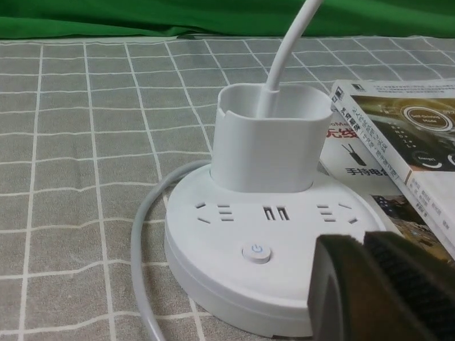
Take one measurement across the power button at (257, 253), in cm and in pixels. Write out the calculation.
True size ≈ 1.6 cm
Edge pixels: (242, 253), (271, 253)
Apparent size = 271 - 242 = 29 px
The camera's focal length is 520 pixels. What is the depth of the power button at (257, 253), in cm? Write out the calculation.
Depth = focal length × true size / apparent size = 520 × 1.6 / 29 = 28.7 cm
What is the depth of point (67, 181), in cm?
37.6
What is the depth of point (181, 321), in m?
0.280
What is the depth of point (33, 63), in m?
0.539
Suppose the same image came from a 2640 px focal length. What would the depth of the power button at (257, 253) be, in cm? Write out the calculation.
Depth = focal length × true size / apparent size = 2640 × 1.6 / 29 = 145.7 cm
